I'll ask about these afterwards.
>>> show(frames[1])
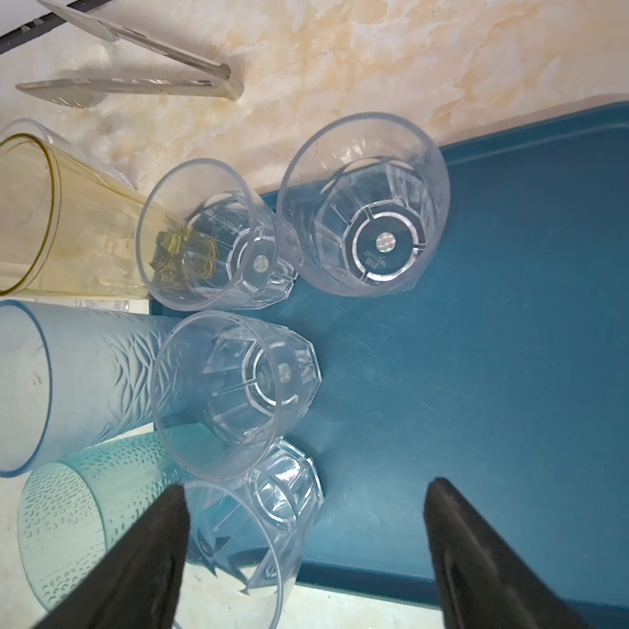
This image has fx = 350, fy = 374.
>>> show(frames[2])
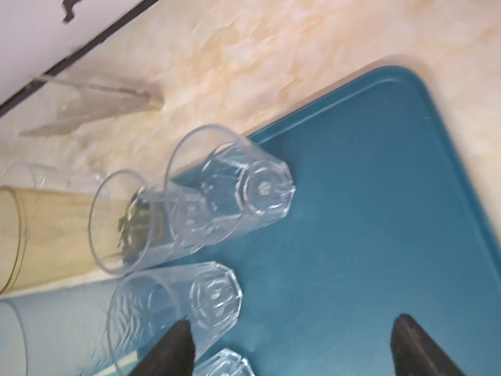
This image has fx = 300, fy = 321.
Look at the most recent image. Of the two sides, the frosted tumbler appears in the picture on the left.
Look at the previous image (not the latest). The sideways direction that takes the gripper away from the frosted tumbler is right.
